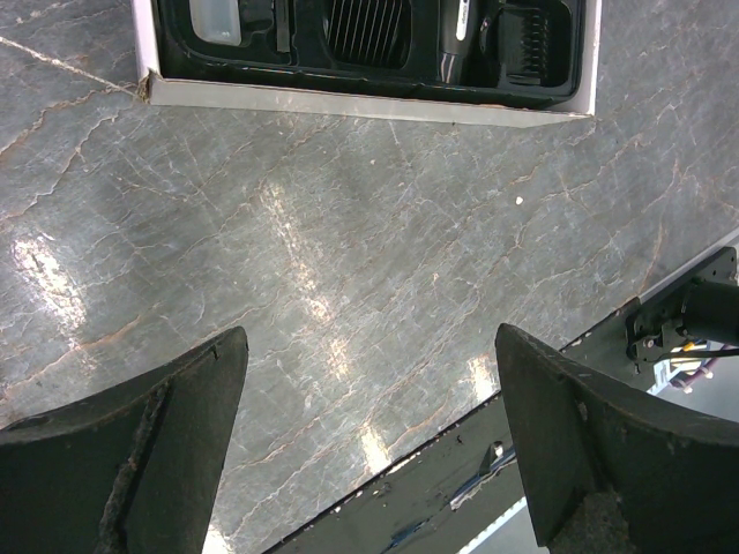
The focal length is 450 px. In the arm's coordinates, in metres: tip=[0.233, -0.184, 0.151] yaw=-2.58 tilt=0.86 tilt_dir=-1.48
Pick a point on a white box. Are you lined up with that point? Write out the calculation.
White box: at (163, 91)
Spot straight below the gripper: (264, 280)
Error right in the picture ≈ -0.053 m
Error up in the picture ≈ 0.096 m
Picture right, in the arm's axes = (cos(yaw), sin(yaw)) = (cos(-2.58), sin(-2.58)) = (-0.846, -0.533)
Picture up, in the arm's axes = (-sin(yaw), cos(yaw)) = (0.533, -0.846)
Move = error right × picture right + error up × picture up = -0.053 × (-0.846, -0.533) + 0.096 × (0.533, -0.846) = (0.096, -0.053) m
Target = tip + move = (0.233, -0.184) + (0.096, -0.053) = (0.329, -0.237) m
Distance to move = √(0.096² + (-0.053)²) = 0.110 m
Lined up (within 0.02 m)? 0.110 ≥ 0.02, so no
